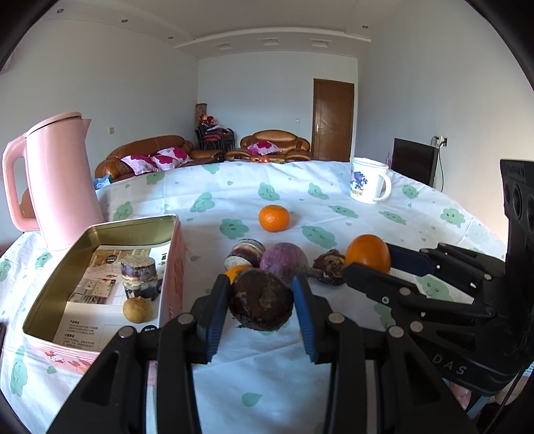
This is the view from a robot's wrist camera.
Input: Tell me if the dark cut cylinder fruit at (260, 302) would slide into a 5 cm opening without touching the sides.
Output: yes
